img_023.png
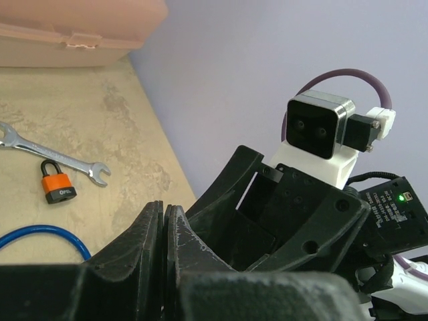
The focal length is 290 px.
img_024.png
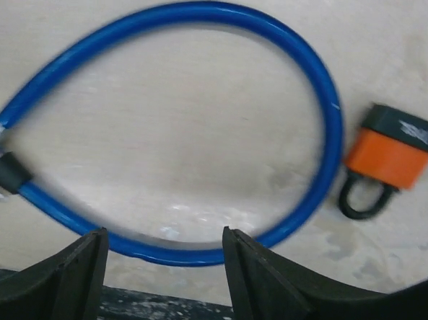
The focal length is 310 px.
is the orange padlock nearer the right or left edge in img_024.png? Right.
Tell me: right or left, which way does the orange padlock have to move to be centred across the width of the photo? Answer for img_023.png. Right.
